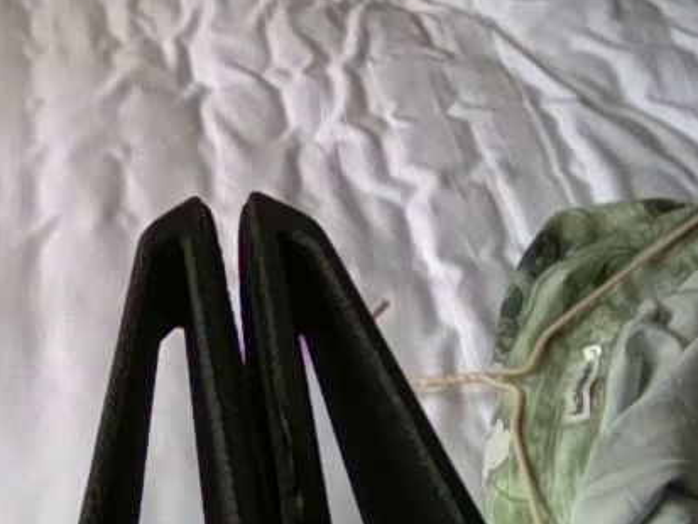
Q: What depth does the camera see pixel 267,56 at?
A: 34.3 in
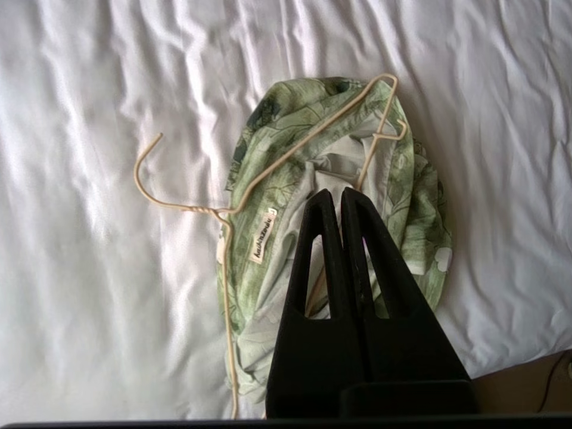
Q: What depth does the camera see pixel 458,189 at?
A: 18.4 in
